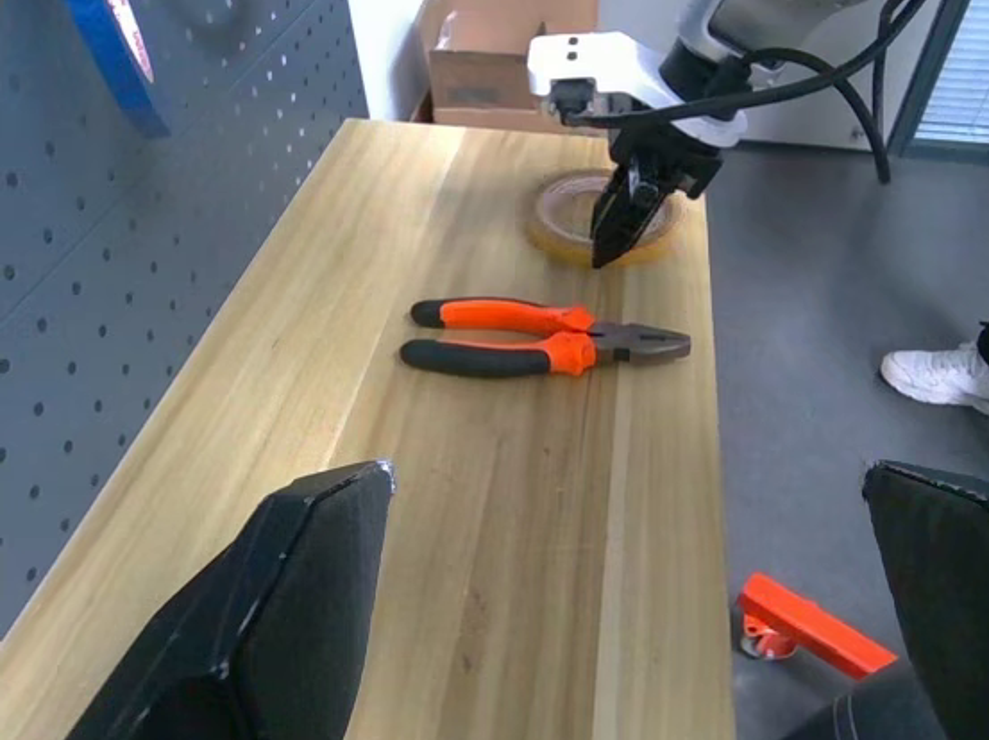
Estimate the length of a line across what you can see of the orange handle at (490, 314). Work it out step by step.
Physical span ≈ 10.1 cm
Opposite edges: (414, 308), (592, 322)
Span in pixels = √((592 - 414)² + (322 - 308)²) = 179 px
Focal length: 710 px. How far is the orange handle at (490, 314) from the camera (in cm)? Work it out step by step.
Distance = focal length · physical span / span in pixels = 710 · 10.1 / 179 = 40.1 cm
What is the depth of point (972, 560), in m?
0.077
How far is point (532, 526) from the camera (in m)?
0.323
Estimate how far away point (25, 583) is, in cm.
28.5
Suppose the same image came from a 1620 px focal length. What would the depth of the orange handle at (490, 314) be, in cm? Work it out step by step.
Distance = focal length · physical span / span in pixels = 1620 · 10.1 / 179 = 91.4 cm
